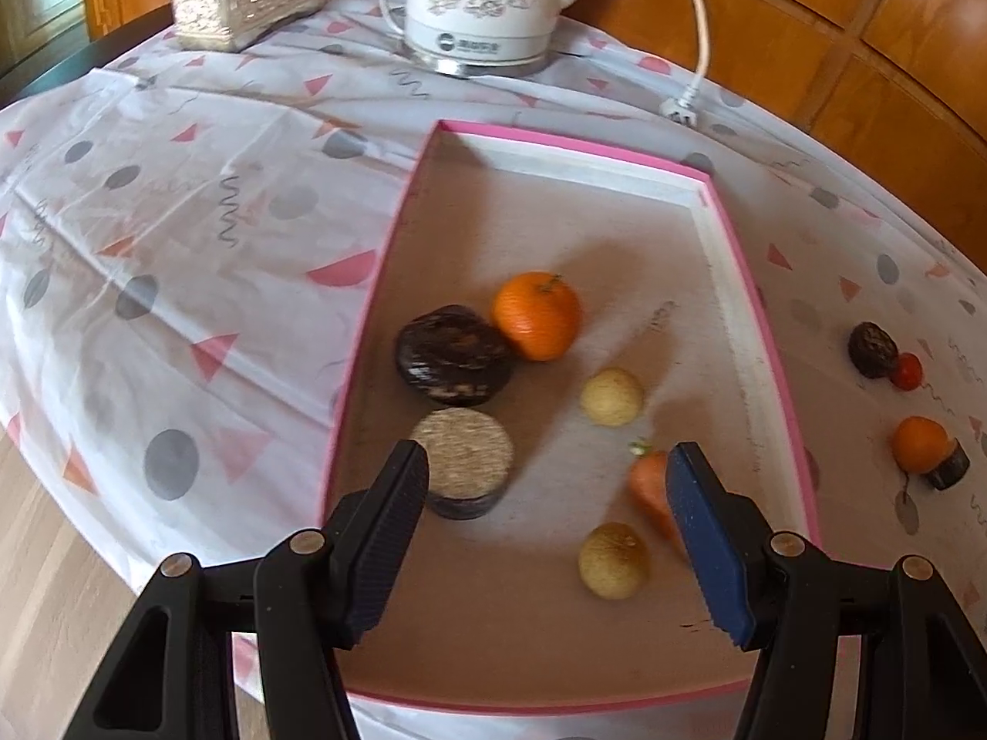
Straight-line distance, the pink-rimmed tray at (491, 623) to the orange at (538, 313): 122mm.
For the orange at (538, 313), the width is 34mm.
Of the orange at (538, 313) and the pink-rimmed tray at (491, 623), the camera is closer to the pink-rimmed tray.
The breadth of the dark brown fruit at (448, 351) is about 44mm.
